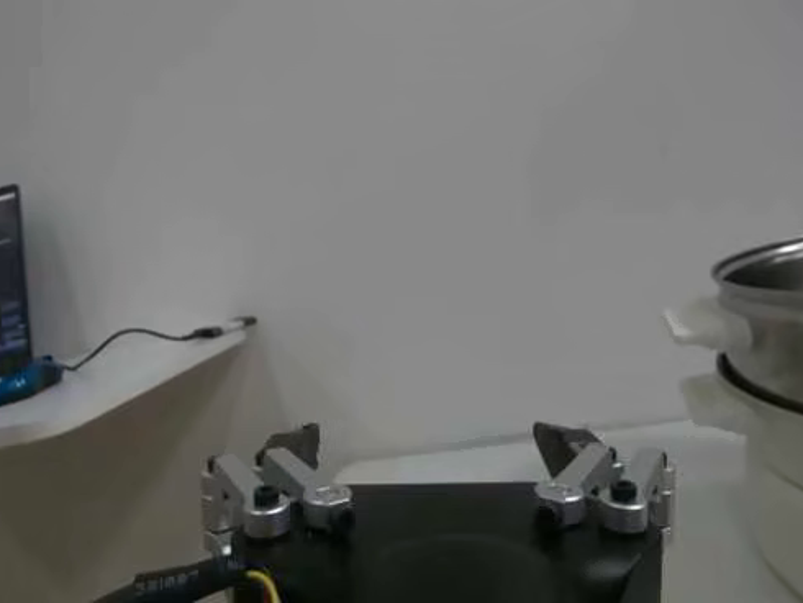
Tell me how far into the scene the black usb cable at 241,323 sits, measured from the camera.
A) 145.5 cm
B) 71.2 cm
B)
